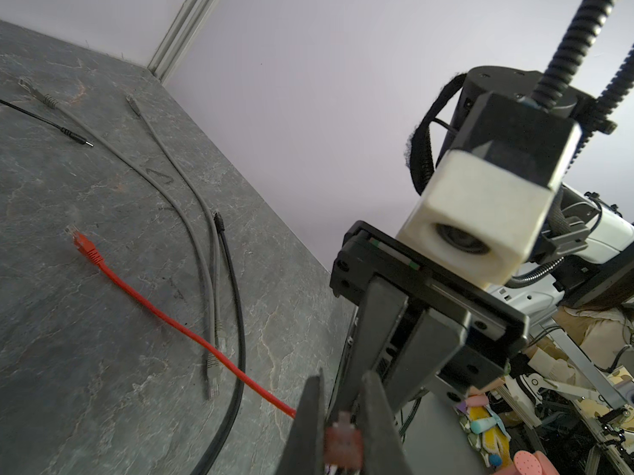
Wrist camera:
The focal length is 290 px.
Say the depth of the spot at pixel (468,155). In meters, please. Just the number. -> 0.078
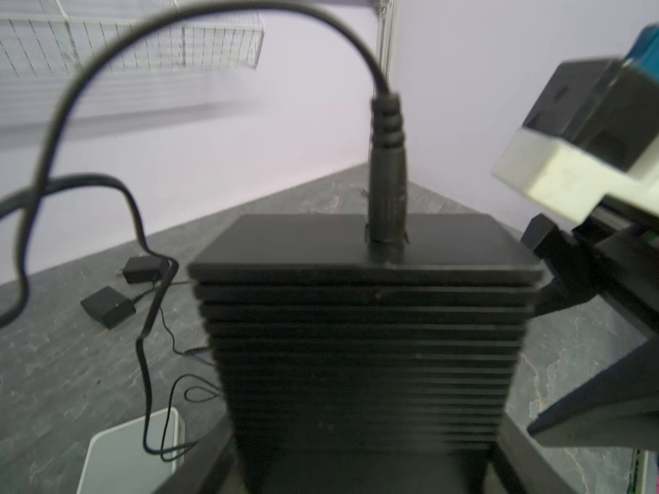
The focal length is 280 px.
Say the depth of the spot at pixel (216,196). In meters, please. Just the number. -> 0.633
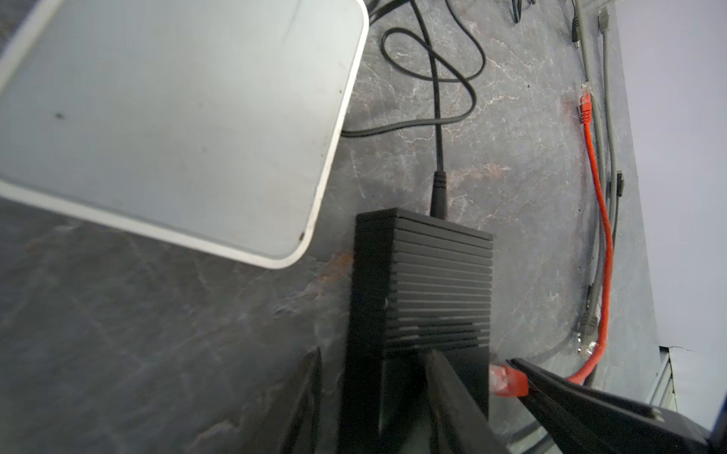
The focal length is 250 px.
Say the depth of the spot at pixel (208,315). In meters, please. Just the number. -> 0.082
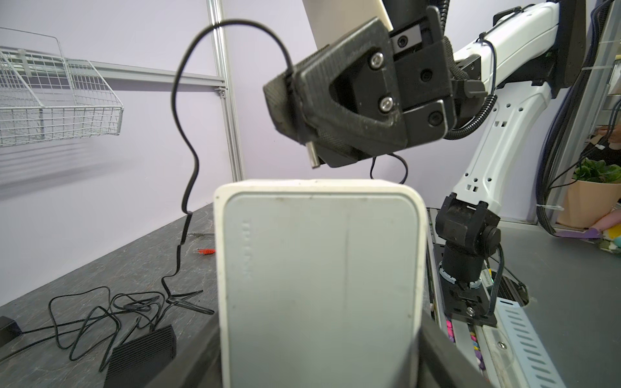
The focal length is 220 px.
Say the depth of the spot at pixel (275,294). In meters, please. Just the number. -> 0.070
